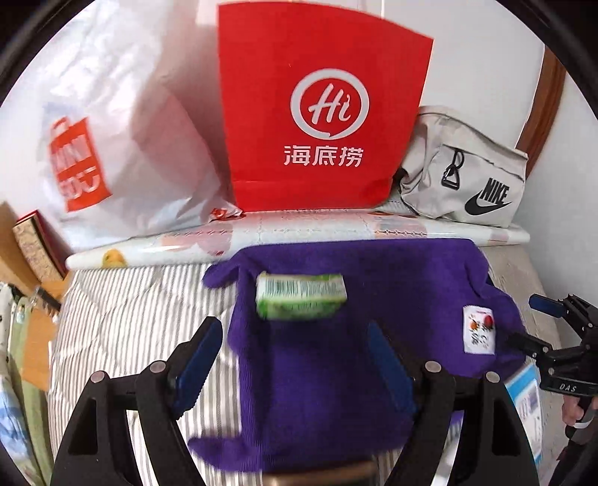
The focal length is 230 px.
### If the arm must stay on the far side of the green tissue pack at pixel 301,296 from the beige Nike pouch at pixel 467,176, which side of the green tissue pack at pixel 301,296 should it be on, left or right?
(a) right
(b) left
(b) left

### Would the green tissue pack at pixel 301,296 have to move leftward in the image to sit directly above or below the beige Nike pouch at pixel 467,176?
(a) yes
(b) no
(b) no

